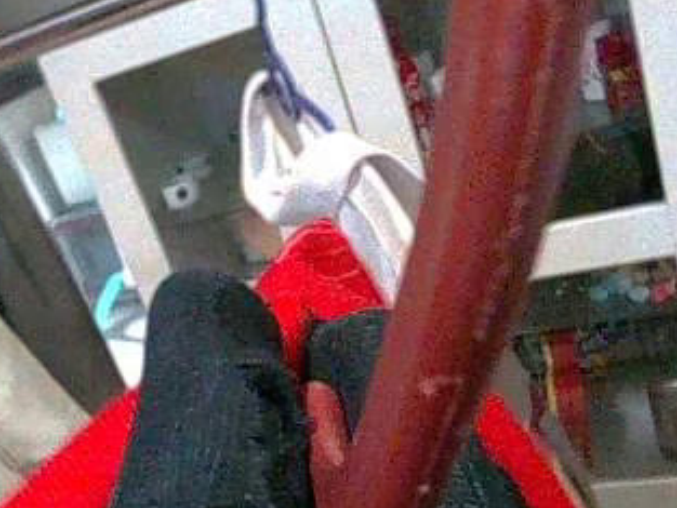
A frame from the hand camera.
1. Which is farther away in this picture, the spot at (282, 145) or the spot at (135, 145)?
The spot at (135, 145).
2. Which is farther away in this picture, the spot at (334, 208) or the spot at (624, 55)?
The spot at (624, 55).
3. Estimate how far from the lens the spot at (647, 16) is. In millimetres, please.
837 mm.
4. How far is the spot at (647, 16) located from the spot at (282, 145) (millimetres)?
479 mm.
5. How far is the spot at (379, 1) away from the spot at (392, 104) (millimetres)?
106 mm.
6. Depth to the spot at (392, 104), please. In millimetres, please.
923 mm.
7. The spot at (135, 145) and the spot at (334, 208): distance (millimetres)?
653 mm.
8. Estimate the distance from the camera to the spot at (379, 1). In millimetres, please.
893 mm.
